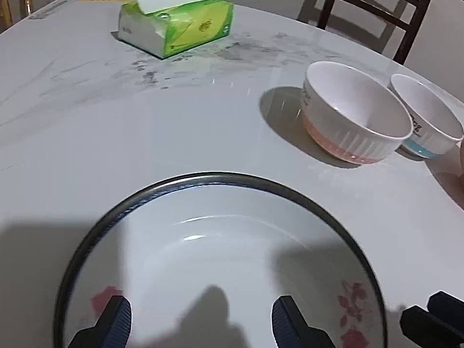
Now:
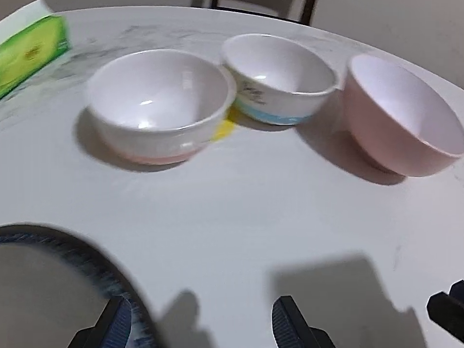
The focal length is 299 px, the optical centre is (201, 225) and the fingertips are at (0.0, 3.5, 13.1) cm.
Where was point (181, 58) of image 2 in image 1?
[366, 80]
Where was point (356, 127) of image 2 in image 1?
out of view
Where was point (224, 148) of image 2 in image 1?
[386, 164]
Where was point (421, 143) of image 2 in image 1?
out of view
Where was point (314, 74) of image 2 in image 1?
[444, 122]
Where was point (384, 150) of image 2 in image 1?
out of view
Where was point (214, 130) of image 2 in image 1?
[393, 147]
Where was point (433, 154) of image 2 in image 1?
out of view
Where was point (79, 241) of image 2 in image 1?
[317, 206]
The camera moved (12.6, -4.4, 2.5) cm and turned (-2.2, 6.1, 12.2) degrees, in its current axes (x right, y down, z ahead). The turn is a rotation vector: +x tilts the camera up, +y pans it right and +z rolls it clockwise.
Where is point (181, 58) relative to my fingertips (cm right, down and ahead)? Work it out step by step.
Match in image 1: (366, 80)
Lens distortion: too large to triangulate
Estimated depth ~ 23.8 cm
Right of the camera ~ -1.9 cm
Down from the camera ~ -15.0 cm
From the fingertips = (right, down, depth) - fingertips = (-1.9, -15.0, 23.8) - (0.0, 3.5, 13.1) = (-1.9, -18.5, 10.7) cm
Between the fingers? no
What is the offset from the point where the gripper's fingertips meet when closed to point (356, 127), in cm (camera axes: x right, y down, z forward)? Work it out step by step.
Match in image 1: out of view, so can't triangulate
Estimated depth ~ 23.7 cm
Right of the camera ~ 14.2 cm
Down from the camera ~ -8.9 cm
From the fingertips = (right, down, depth) - fingertips = (14.2, -8.9, 23.7) - (0.0, 3.5, 13.1) = (14.2, -12.4, 10.6) cm
Between the fingers? no
